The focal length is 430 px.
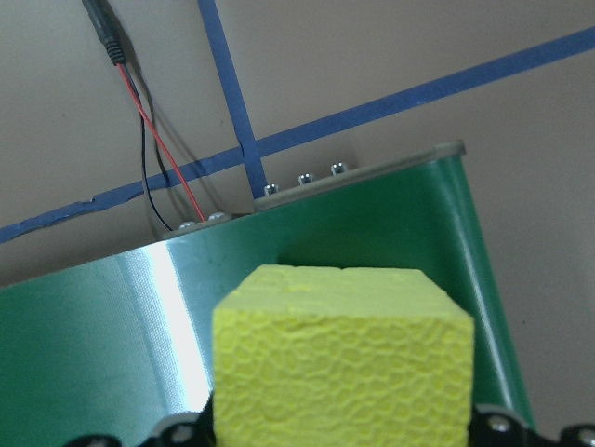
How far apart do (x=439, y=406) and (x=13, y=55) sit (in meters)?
0.32

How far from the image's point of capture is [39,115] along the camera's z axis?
274mm

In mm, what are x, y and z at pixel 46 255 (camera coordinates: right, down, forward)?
(-164, 21, 276)

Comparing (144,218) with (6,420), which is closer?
(6,420)

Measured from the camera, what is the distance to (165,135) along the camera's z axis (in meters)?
0.25

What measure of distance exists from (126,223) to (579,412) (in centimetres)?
26.4

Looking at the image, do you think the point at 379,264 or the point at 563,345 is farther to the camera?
the point at 563,345

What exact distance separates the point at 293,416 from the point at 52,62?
26.8 cm

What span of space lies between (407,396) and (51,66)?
0.932 feet

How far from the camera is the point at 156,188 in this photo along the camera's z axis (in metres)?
0.26

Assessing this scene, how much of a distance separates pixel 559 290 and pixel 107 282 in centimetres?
20.9

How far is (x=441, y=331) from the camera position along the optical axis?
0.358 feet

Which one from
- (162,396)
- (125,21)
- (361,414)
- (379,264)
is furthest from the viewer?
(125,21)

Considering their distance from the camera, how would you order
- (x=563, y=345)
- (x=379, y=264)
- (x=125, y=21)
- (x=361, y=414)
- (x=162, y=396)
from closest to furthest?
(x=361, y=414) → (x=379, y=264) → (x=162, y=396) → (x=563, y=345) → (x=125, y=21)

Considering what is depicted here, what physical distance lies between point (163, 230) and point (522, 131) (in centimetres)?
20.2

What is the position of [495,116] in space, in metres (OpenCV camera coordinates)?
(0.096, -0.052, 0.212)

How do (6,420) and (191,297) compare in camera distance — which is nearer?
(191,297)

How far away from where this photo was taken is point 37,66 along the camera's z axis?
27.3 cm

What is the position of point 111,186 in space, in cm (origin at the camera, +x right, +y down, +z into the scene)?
(-11.7, -2.2, 26.3)

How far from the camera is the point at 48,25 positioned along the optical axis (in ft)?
0.89

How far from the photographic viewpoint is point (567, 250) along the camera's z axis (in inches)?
8.12

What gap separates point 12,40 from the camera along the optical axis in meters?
0.28

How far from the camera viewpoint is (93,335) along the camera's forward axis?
0.612 ft
